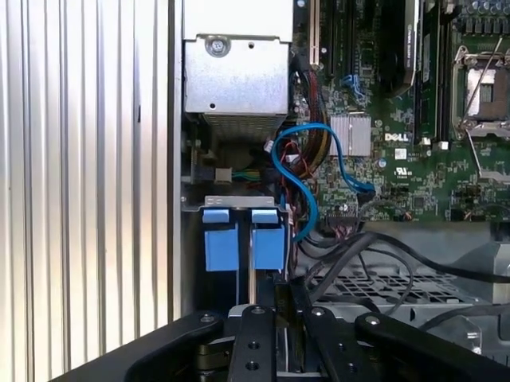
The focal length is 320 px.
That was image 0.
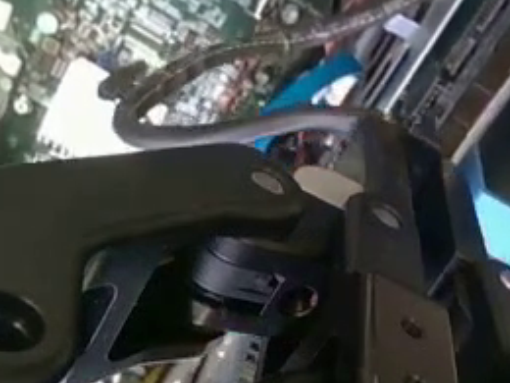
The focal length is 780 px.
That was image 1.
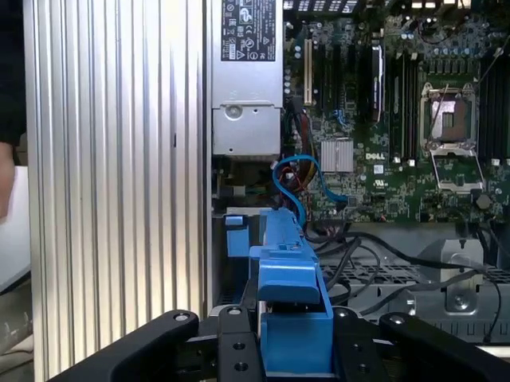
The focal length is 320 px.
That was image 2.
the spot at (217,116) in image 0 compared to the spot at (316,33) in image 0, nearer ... The spot at (217,116) in image 0
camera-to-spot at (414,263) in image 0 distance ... 0.35 m
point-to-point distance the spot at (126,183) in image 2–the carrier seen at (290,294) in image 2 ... 0.40 m
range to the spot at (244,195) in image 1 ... 0.11 m
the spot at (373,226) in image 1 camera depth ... 0.12 m
